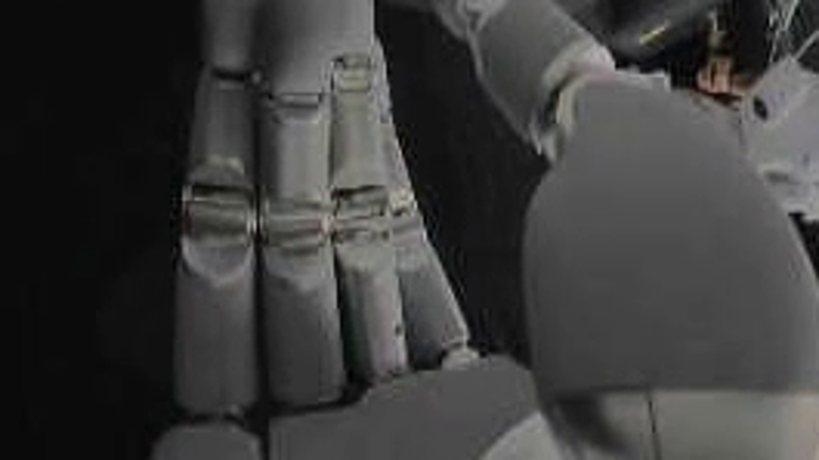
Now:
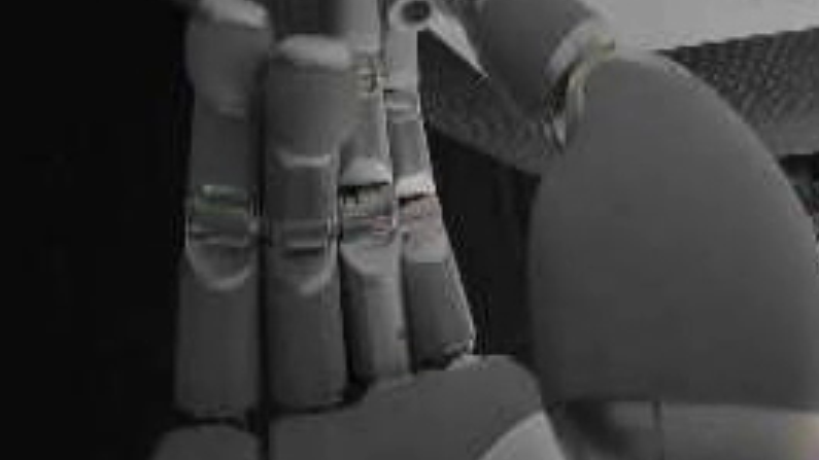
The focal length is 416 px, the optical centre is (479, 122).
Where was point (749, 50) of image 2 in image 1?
out of view
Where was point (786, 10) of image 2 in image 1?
out of view
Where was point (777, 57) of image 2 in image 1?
out of view
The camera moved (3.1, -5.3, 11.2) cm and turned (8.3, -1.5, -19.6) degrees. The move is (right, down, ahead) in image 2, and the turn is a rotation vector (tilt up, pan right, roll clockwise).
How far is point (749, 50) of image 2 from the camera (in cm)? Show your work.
Same point in image 1: out of view, so can't triangulate
Estimated depth ≈ 23.7 cm
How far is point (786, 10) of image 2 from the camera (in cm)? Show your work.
Same point in image 1: out of view, so can't triangulate
Estimated depth ≈ 18.3 cm
